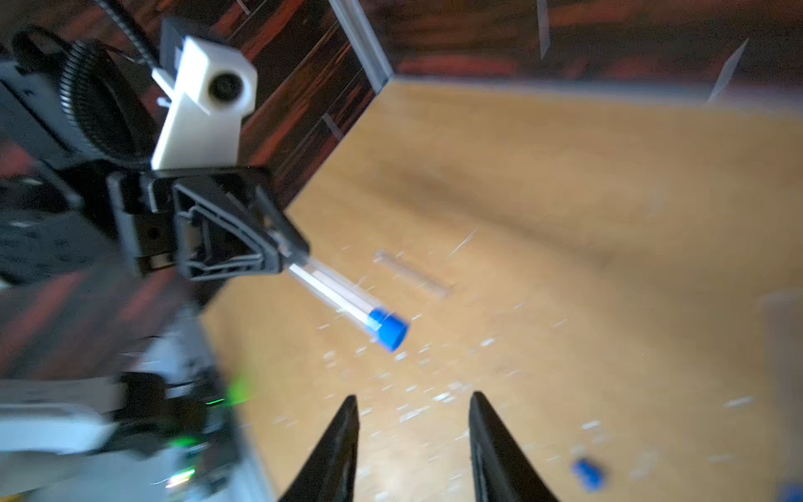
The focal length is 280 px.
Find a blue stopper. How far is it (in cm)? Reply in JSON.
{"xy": [391, 331], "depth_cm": 14.9}
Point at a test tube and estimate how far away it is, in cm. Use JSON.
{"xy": [330, 286], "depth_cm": 16.7}
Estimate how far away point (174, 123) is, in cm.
17.4
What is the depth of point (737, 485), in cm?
21.4
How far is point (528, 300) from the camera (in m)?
0.345
